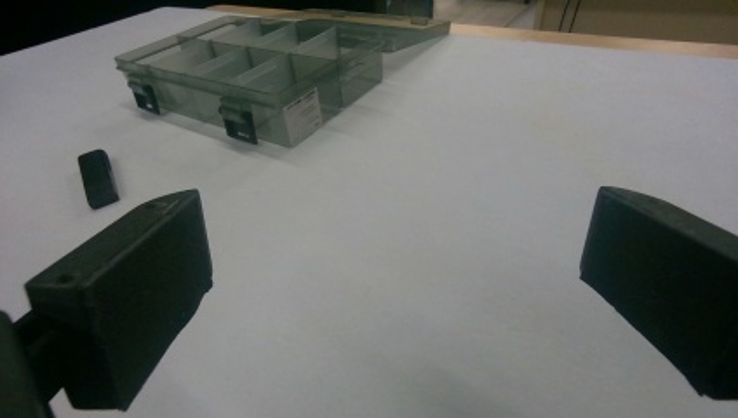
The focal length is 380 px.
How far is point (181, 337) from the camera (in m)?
0.160
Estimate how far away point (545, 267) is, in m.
0.170
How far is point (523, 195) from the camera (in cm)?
20.7
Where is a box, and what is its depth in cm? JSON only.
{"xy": [251, 74], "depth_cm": 27.1}
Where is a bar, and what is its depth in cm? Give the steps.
Pixel: (96, 178)
Endpoints: (84, 182), (112, 175)
Span in pixels = sqrt((112 - 84)^2 + (182 - 175)^2) = 29 px
Real span: about 1.8 cm
Distance = focal length * real span / span in pixels = 380 * 1.8 / 29 = 23.6 cm
